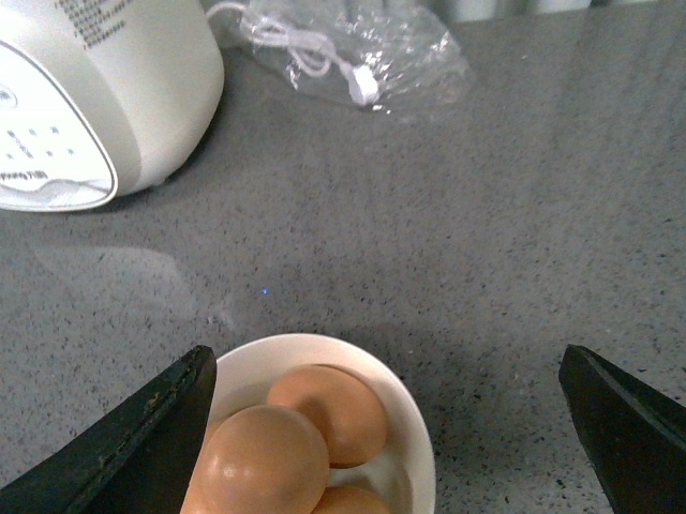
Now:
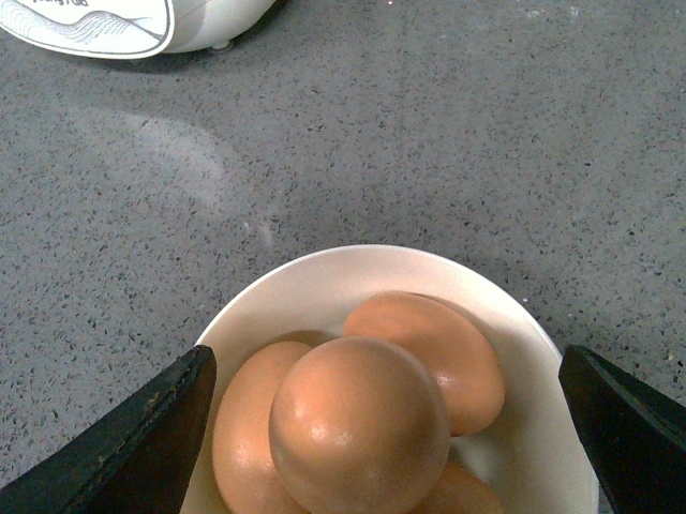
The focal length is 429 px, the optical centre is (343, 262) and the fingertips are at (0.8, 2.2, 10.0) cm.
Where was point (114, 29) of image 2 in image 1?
[69, 190]
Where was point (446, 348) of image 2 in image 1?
[337, 404]
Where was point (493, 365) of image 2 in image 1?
[374, 410]
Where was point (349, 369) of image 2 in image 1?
[250, 428]
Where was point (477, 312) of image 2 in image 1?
[364, 373]
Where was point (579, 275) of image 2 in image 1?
[448, 325]
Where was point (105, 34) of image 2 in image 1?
[63, 194]
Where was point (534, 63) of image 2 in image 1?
[404, 162]
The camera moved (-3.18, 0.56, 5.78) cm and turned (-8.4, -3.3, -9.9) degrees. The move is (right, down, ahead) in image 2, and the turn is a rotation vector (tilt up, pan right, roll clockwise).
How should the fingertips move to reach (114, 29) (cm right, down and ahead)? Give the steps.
In image 1: (69, 190)
Lens distortion: small
Corrected for the turn = (69, 190) rotated by (8.4, 3.3, 9.9) degrees = (113, 82)
Shift in y = 82 - 29 = 53 px
Pixels from centre = 82 - 262 = -180 px
Depth = (focal length × move down - pixels from centre × move ahead) / shift = (429 × 0.56 - (-180) × 5.78) / 53 = (240.24 - (-1040.4)) / 53 = 1280.64 / 53 = 24.2 cm
Right of the camera ≈ -13.2 cm
Down from the camera ≈ -13.4 cm
Offset = (right, down, depth) - fingertips = (-13.2, -13.4, 24.2) - (0.8, 2.2, 10.0) = (-14.0, -15.6, 14.2) cm
Between the fingers? no
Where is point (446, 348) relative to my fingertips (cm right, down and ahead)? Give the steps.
In image 1: (337, 404)
Lens distortion: small
Corrected for the turn = (337, 404) rotated by (8.4, 3.3, 9.9) degrees = (343, 336)
Shift in x = 343 - 446 = -103 px
Pixels from centre = 343 - 343 = 0 px
Depth = (focal length × move right - pixels from centre × move ahead) / shift = (429 × (-3.18) - 0 × 5.78) / (-103) = (-1364.22 - 0) / (-103) = -1364.22 / (-103) = 13.2 cm
Right of the camera = (x - centre x) × depth / focal length = (446 - 343) × 13.2 / 429 = 3.2 cm
Down from the camera = (y - centre y) × depth / focal length = (348 - 262) × 13.2 / 429 = 2.6 cm
Offset = (right, down, depth) - fingertips = (3.2, 2.6, 13.2) - (0.8, 2.2, 10.0) = (2.4, 0.4, 3.2) cm
Between the fingers? no
